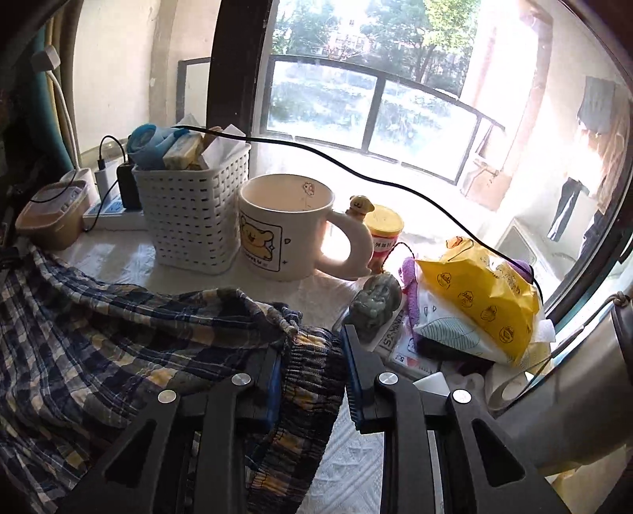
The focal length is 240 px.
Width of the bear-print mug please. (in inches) 4.7
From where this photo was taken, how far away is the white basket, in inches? 7.6
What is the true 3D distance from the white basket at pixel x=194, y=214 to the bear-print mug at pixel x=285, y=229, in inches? 3.3
